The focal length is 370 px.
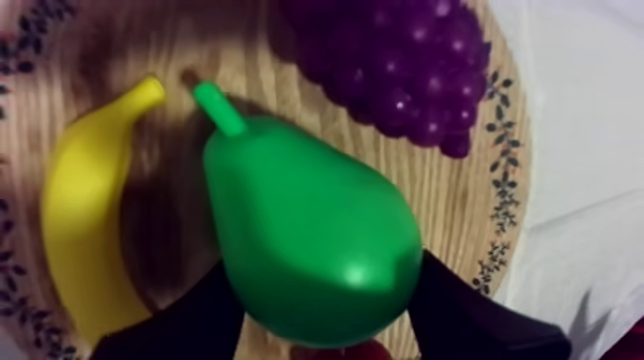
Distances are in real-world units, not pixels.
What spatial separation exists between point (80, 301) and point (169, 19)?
0.125 m

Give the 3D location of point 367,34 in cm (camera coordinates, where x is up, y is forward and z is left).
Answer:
(5.1, 12.1, -1.6)

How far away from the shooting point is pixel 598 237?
293 mm

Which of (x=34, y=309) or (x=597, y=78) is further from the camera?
(x=597, y=78)

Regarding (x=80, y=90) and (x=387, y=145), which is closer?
(x=80, y=90)

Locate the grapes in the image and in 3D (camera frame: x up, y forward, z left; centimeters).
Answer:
(402, 67), at (4.1, 12.6, -2.9)

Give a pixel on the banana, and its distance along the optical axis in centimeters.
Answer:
(81,229), 12.0 centimeters

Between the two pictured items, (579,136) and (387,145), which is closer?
(387,145)

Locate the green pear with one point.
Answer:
[307, 229]

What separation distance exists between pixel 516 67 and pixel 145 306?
236 mm

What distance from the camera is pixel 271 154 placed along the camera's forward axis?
0.389 feet

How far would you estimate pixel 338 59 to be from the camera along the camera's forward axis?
0.419 feet

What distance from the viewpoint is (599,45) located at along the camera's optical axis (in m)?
0.234

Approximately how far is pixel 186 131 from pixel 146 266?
0.226 ft

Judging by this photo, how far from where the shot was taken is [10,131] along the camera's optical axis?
12.1 cm

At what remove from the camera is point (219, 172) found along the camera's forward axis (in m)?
0.122

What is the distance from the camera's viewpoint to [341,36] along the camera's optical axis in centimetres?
12.1

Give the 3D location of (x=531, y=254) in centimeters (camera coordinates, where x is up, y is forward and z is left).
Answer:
(-5.6, 25.5, -16.5)

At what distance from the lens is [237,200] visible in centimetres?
11.6

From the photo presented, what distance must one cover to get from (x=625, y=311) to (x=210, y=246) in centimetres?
57.4
